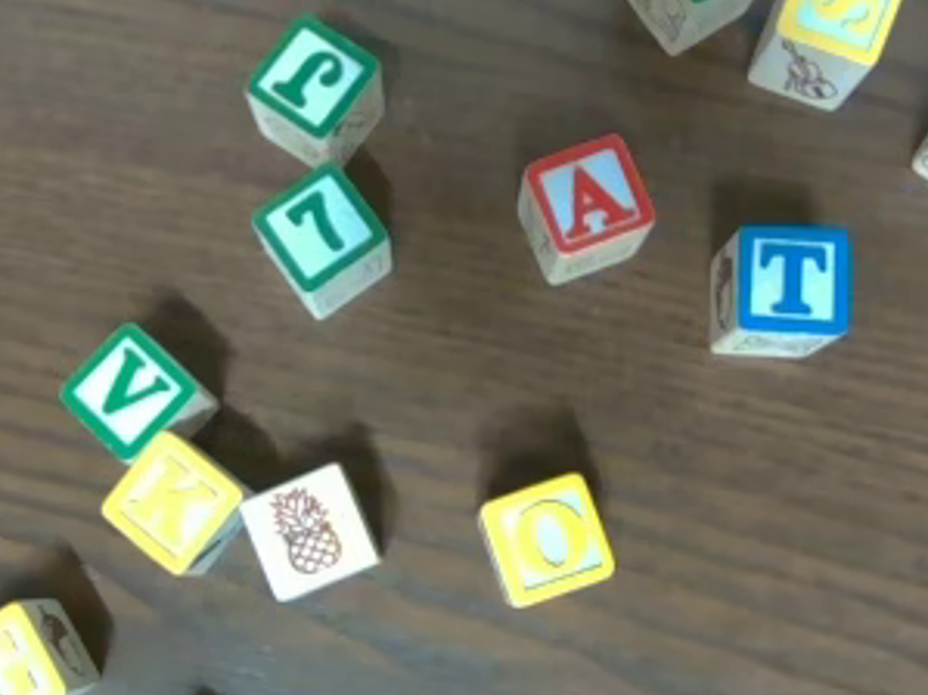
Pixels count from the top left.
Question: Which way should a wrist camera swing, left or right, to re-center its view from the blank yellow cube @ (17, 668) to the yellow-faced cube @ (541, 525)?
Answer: Right

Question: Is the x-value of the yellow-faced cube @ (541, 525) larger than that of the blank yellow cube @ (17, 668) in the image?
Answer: Yes

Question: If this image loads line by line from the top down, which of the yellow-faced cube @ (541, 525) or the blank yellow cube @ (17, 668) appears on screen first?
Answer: The yellow-faced cube

